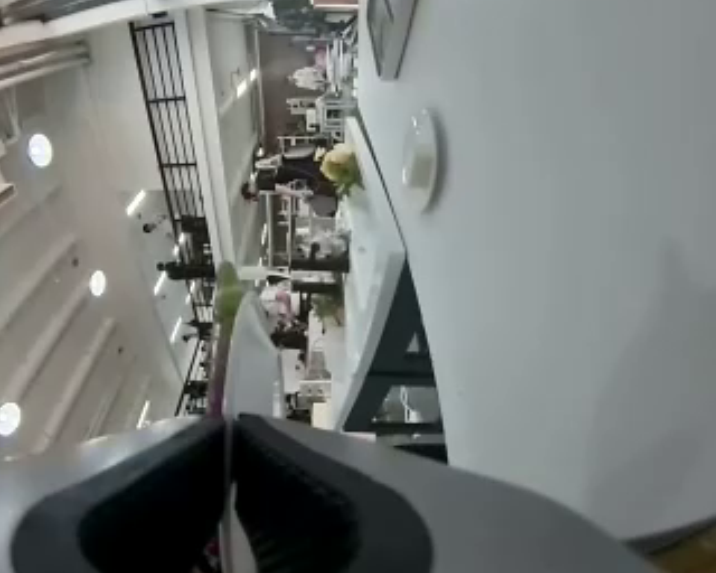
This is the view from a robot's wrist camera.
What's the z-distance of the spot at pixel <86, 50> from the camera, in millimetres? approx. 3755 mm
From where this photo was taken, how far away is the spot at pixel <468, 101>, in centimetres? approx. 36.2 cm
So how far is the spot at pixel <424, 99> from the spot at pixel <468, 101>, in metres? approx. 0.152 m
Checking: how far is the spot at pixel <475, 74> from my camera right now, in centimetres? approx. 33.7 cm
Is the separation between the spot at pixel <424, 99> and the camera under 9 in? no
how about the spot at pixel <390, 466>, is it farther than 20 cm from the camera no
